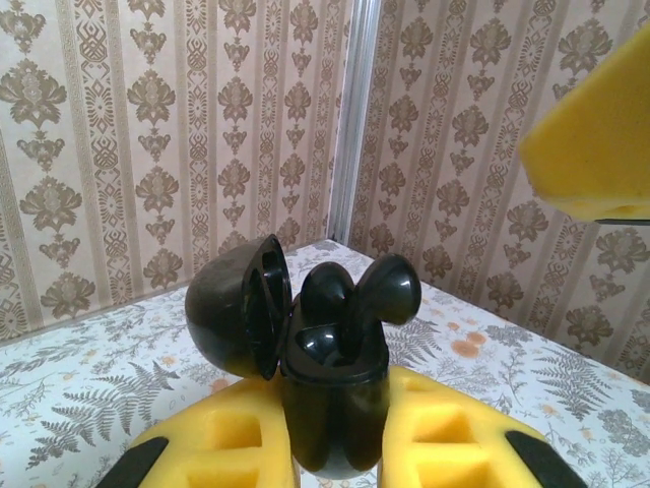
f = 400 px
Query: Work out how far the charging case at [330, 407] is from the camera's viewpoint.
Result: 7.0 centimetres or so.
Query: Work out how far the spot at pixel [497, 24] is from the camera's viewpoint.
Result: 63.6 centimetres or so.
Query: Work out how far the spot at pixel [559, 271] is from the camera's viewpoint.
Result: 65.6 centimetres or so.
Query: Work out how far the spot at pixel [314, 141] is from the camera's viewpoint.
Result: 82.6 centimetres or so.
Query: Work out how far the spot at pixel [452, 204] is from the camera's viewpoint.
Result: 76.1 centimetres or so.
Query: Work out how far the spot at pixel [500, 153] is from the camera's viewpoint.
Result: 67.8 centimetres or so.
